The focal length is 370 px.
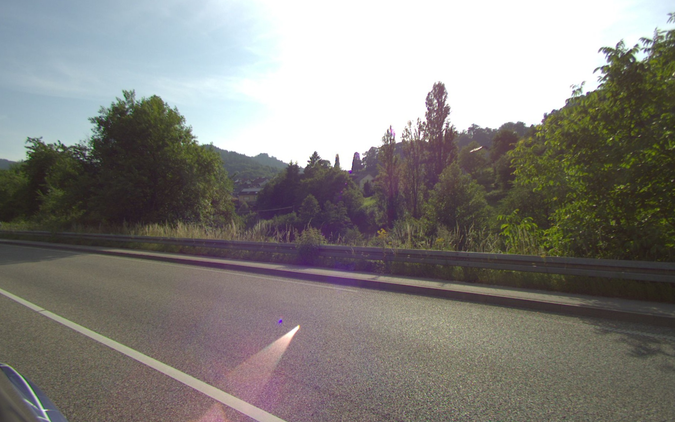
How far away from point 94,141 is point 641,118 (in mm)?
30284

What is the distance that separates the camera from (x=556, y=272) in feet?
22.6

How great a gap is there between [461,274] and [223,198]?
29439 mm

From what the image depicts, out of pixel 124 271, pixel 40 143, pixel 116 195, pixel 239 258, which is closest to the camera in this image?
pixel 124 271

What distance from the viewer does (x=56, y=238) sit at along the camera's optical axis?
2254 centimetres

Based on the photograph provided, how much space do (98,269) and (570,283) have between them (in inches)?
483

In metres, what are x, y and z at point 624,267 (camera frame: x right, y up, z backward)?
(4.80, -0.91, -6.34)

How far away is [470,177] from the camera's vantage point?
27701mm

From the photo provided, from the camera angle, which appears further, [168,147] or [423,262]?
[168,147]

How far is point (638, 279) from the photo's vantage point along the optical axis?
6114 millimetres

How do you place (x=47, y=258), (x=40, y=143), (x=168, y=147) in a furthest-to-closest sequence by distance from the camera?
(x=40, y=143)
(x=168, y=147)
(x=47, y=258)

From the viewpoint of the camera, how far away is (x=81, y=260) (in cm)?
1374

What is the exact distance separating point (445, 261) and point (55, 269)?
456 inches

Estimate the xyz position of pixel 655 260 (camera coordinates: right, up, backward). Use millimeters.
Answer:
(5044, -757, -6009)

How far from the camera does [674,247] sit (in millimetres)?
6165

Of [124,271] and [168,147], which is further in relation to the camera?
[168,147]

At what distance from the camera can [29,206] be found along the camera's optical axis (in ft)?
118

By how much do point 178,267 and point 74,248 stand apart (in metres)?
13.2

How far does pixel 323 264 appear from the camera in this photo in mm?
10188

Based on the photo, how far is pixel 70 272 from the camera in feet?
35.0

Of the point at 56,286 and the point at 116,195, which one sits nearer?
the point at 56,286

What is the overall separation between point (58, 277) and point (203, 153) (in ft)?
49.9

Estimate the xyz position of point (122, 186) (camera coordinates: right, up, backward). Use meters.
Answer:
(-11.93, 1.30, -20.26)
